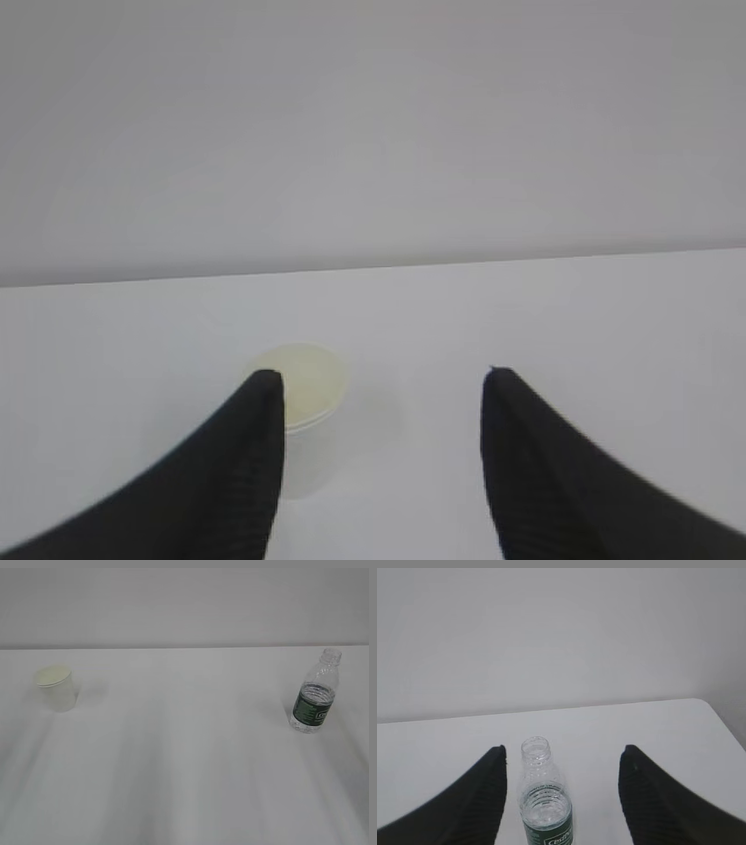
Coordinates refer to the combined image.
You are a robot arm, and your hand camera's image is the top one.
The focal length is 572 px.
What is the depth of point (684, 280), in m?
0.635
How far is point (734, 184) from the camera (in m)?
0.648
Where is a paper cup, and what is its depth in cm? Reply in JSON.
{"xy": [307, 402], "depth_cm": 36.2}
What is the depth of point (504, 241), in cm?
65.4
